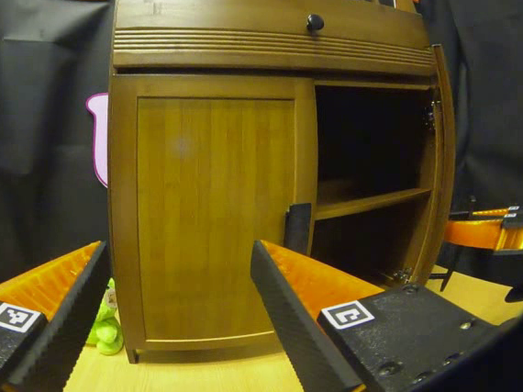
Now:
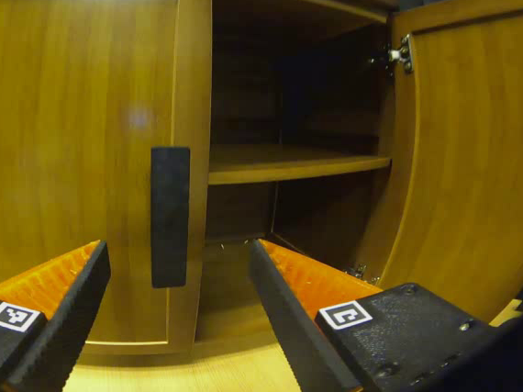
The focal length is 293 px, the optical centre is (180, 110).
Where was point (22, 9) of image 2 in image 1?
[190, 116]
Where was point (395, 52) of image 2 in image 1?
[434, 110]
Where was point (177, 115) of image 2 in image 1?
[298, 183]
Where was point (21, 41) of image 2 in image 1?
[193, 140]
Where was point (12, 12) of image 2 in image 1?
[182, 118]
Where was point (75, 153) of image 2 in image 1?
[236, 212]
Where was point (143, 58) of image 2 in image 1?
[277, 147]
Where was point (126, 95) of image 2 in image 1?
[268, 172]
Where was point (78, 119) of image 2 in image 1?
[238, 190]
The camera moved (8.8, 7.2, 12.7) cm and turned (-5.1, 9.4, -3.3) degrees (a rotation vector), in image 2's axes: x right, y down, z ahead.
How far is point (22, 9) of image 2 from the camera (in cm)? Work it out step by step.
Match in image 1: (190, 116)
Lens distortion: too large to triangulate
Depth by eye ≈ 20.6 cm
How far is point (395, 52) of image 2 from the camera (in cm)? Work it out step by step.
Match in image 1: (434, 110)
Lens distortion: too large to triangulate
Depth by eye ≈ 29.3 cm
